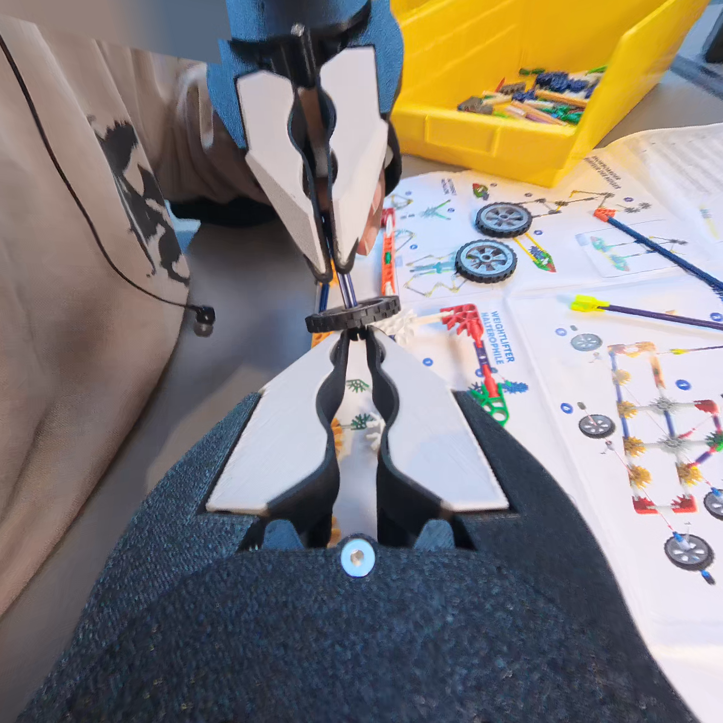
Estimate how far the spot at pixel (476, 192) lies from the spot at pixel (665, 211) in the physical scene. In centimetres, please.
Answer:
Somewhere around 14.9 cm.
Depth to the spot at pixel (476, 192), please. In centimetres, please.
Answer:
Estimated at 29.9 cm.
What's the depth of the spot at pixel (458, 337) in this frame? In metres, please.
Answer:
Around 0.209 m.
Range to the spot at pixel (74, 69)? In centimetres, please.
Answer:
18.5 cm, roughly.
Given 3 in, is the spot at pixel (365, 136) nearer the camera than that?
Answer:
no
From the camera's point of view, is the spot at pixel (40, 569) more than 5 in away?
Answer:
yes
